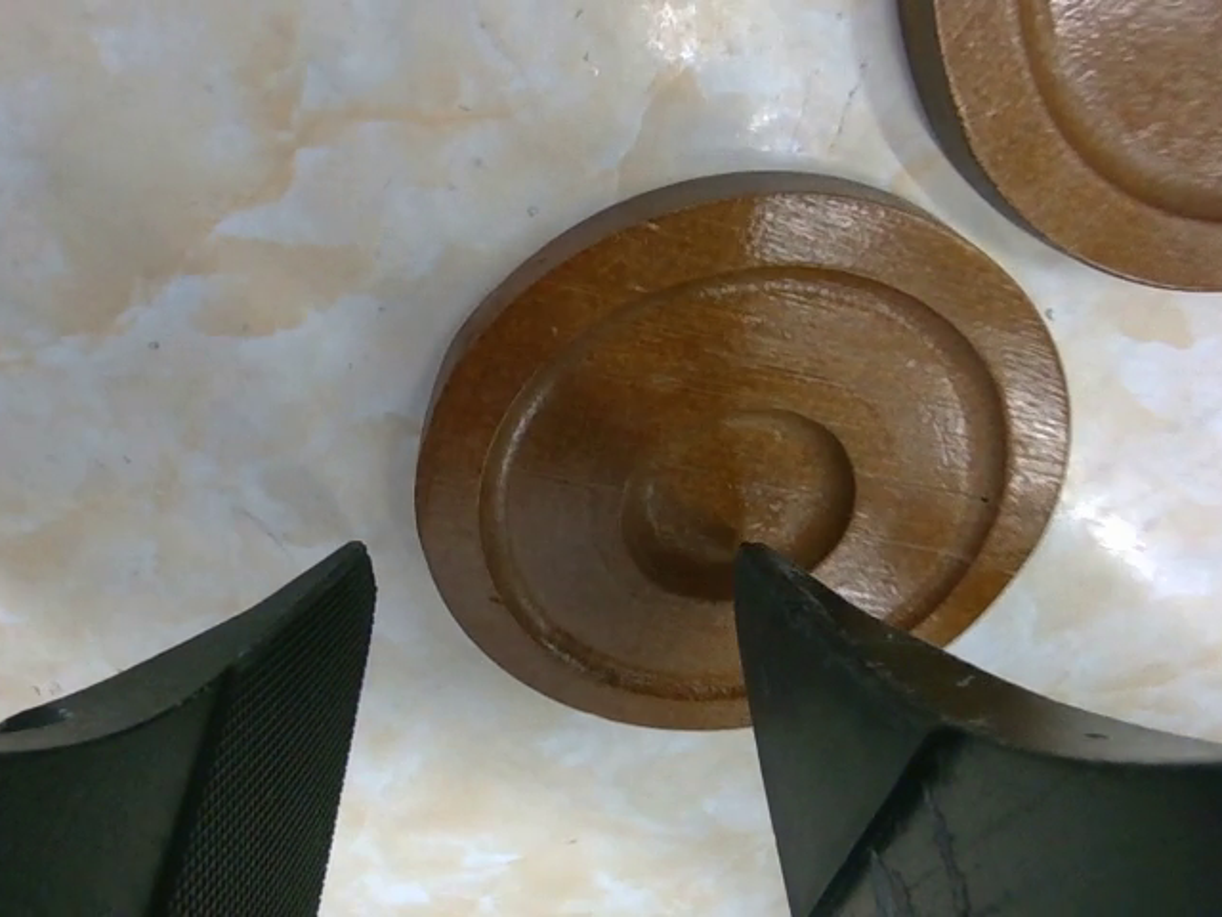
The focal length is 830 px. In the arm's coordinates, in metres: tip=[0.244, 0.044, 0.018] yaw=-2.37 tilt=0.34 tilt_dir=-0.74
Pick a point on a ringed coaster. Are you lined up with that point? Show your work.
Ringed coaster: pixel (757, 367)
Where the gripper would land: (554, 565)
Error right in the picture ≈ 0.031 m
Error up in the picture ≈ 0.040 m
Picture right, in the arm's axes = (cos(yaw), sin(yaw)) = (cos(-2.37), sin(-2.37)) = (-0.717, -0.697)
Picture up, in the arm's axes = (-sin(yaw), cos(yaw)) = (0.697, -0.717)
Move = error right · picture right + error up · picture up = 0.031 · (-0.717, -0.697) + 0.040 · (0.697, -0.717) = (0.006, -0.050) m
Goal = tip + move = (0.244, 0.044) + (0.006, -0.050) = (0.250, -0.006) m
Distance to move = √(0.006² + (-0.050)²) = 0.050 m
Lined up (within 0.02 m)? 0.050 ≥ 0.02, so no
